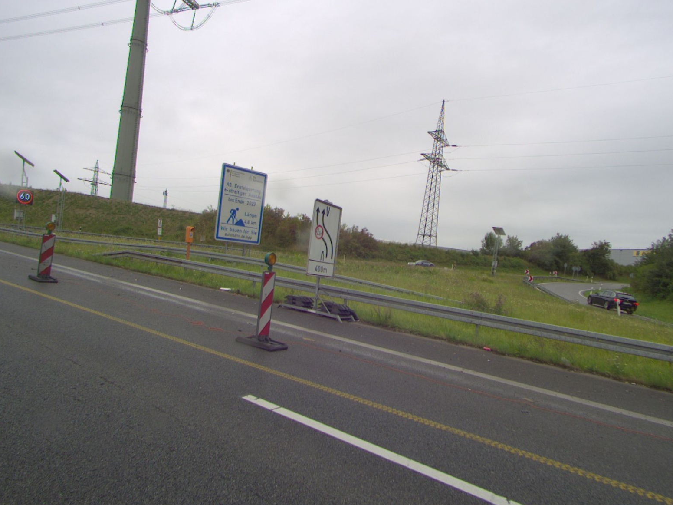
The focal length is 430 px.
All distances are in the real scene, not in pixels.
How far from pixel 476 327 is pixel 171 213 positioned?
63.5m

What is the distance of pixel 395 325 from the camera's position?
439 inches

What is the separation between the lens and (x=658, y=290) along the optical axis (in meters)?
39.0

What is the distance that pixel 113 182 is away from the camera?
8019cm

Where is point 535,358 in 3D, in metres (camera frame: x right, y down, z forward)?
(4.29, 2.19, 9.01)

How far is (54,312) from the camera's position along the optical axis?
7.45m

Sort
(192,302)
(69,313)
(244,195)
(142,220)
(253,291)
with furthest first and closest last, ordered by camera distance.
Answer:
(142,220) > (244,195) > (253,291) > (192,302) > (69,313)

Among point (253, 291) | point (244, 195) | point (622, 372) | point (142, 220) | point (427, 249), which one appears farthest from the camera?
point (427, 249)

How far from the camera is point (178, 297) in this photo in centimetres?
1164

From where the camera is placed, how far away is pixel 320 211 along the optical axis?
11712 mm

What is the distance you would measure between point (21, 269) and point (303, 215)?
54813 mm

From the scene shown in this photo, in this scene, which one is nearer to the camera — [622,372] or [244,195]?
[622,372]

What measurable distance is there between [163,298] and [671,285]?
42253mm

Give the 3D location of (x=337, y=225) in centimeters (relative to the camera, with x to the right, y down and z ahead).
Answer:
(5, -75, 1237)

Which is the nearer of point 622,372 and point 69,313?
point 69,313

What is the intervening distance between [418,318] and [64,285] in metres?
9.84

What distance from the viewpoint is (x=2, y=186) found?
72.5 meters

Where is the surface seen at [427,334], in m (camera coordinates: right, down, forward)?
(2.24, 1.95, 10.45)

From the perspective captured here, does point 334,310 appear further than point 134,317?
Yes

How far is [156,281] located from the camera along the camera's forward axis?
15110 millimetres

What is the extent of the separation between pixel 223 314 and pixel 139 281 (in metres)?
6.16

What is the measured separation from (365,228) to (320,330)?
64.1 metres

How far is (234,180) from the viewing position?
24810 mm
